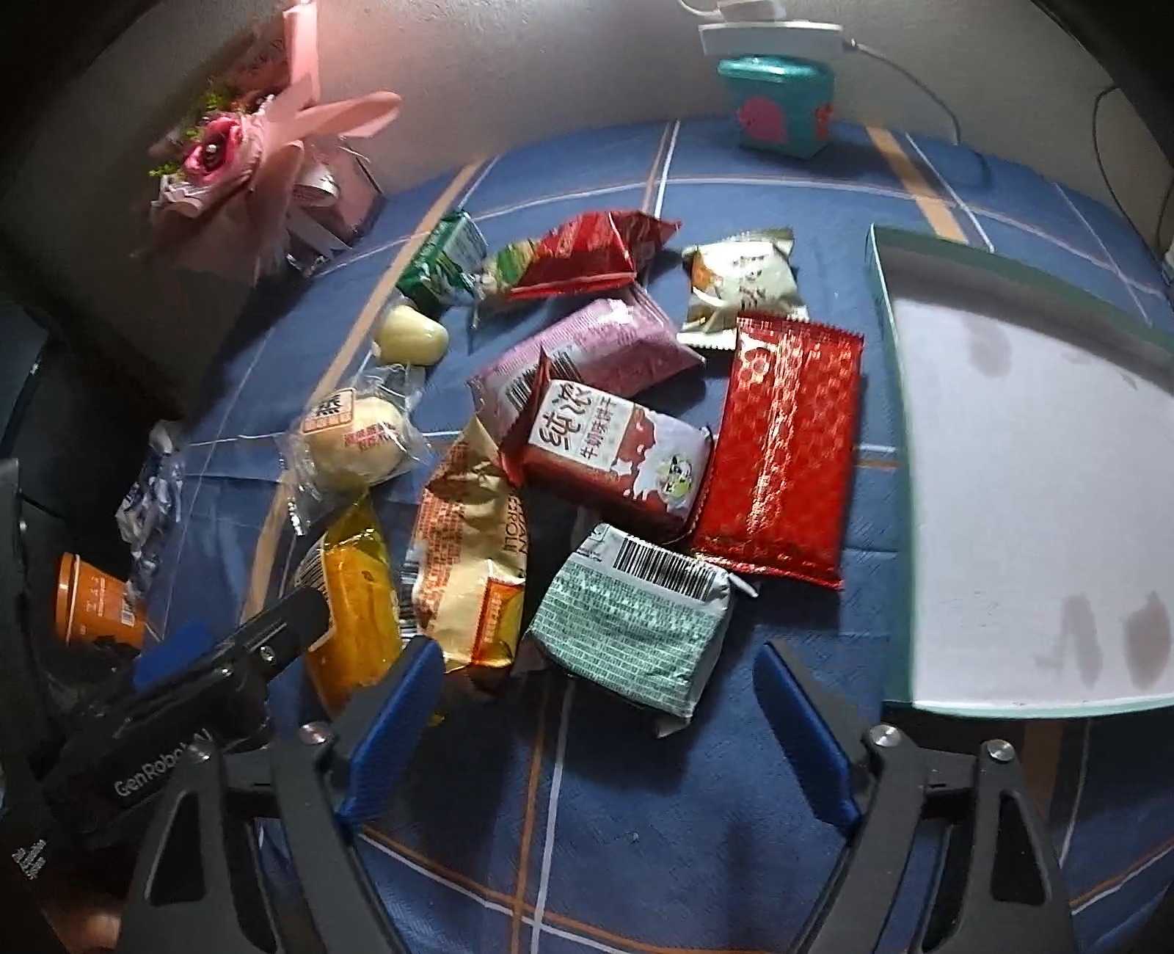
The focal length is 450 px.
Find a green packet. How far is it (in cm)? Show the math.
Location: (633, 614)
Edge pixels: (549, 587), (715, 662)
Apparent size = sqrt((715 - 549)**2 + (662 - 587)**2) = 182 px
True size ~ 6.2 cm
Distance = focal length * true size / apparent size = 450 * 6.2 / 182 = 15.3 cm
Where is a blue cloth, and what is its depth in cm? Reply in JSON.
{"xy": [544, 809], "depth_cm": 14.7}
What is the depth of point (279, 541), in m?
0.247
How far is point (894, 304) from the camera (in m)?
0.178
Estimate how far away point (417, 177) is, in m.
0.414
